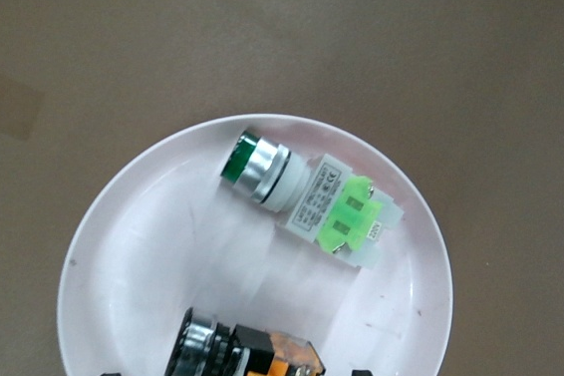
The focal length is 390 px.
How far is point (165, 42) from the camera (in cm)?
17.6
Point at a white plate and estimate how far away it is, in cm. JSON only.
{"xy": [165, 242], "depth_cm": 18.5}
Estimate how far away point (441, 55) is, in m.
0.19
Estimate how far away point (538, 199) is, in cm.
20.8
